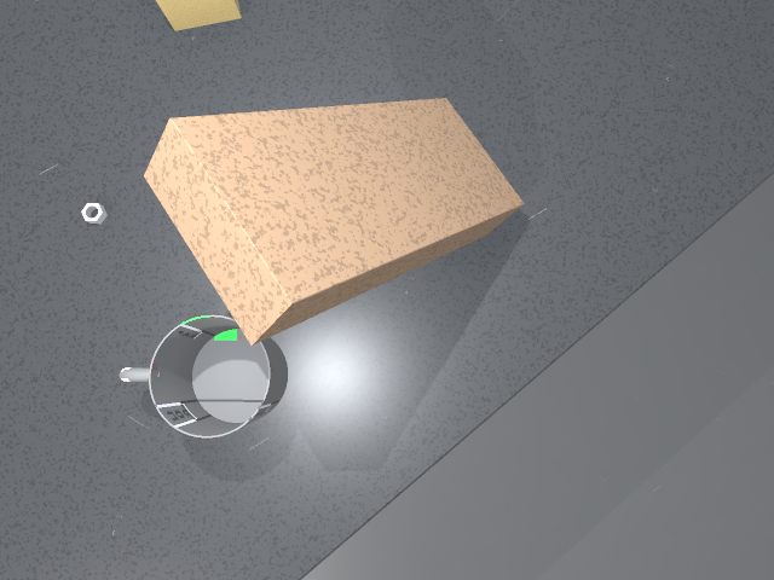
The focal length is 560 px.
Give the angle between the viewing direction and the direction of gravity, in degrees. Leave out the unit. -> 9
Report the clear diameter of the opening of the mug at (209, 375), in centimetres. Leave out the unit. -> 8
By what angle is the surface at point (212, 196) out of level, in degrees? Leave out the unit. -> 45
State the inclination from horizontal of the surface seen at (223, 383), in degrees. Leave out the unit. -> 0
